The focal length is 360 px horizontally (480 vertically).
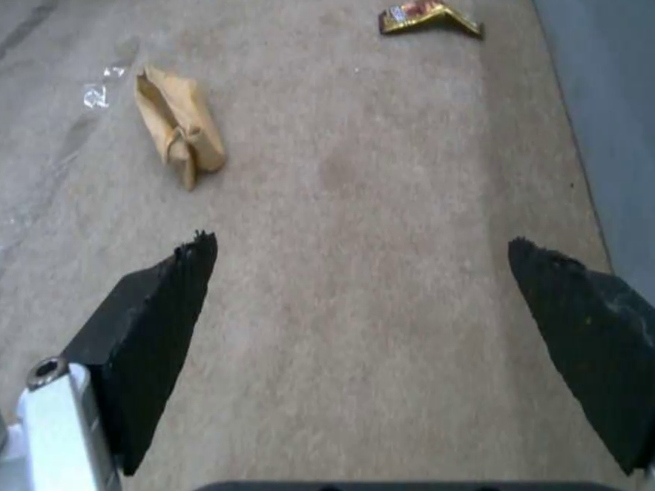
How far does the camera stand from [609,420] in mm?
83

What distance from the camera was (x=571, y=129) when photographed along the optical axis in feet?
1.70

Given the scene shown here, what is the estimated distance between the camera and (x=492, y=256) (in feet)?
1.37

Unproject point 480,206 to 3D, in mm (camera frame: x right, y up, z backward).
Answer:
(197, 38, -459)

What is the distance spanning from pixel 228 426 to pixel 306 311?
0.389ft

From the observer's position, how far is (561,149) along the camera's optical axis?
19.65 inches

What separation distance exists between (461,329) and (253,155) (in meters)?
0.34

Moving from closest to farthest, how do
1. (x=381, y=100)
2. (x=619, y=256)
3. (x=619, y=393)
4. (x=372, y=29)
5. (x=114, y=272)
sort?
(x=619, y=393) → (x=619, y=256) → (x=114, y=272) → (x=381, y=100) → (x=372, y=29)

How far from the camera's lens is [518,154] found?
50.2 cm

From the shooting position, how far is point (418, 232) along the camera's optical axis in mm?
447

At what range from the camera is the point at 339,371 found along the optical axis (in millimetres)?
364

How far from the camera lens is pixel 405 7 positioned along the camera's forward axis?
27.52 inches

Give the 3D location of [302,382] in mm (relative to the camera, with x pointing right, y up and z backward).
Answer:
(-25, -104, -362)

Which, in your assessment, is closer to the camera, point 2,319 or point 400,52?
point 2,319

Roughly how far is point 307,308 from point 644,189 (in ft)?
1.12

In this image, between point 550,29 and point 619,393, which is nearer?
point 619,393

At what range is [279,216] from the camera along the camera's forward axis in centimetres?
47.7

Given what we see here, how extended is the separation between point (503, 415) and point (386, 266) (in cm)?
16.7

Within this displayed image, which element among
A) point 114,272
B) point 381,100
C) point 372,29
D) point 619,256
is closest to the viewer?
point 619,256

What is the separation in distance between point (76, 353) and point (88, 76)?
0.79 meters

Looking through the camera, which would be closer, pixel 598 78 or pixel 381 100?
pixel 598 78

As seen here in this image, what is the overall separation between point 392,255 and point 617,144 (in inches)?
10.16

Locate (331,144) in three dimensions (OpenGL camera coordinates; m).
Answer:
(0.006, 0.114, -0.543)
